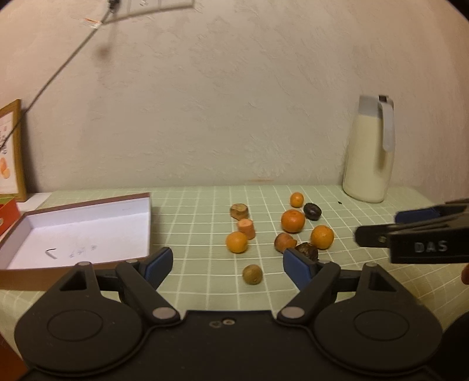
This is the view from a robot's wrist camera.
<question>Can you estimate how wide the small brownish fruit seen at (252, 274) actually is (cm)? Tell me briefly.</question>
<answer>Approximately 2.9 cm.</answer>
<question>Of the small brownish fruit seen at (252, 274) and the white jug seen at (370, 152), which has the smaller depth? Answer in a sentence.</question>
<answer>I'd say the small brownish fruit.</answer>
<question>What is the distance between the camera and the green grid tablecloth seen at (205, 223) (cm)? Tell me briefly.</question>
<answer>Somewhere near 42.0 cm.</answer>
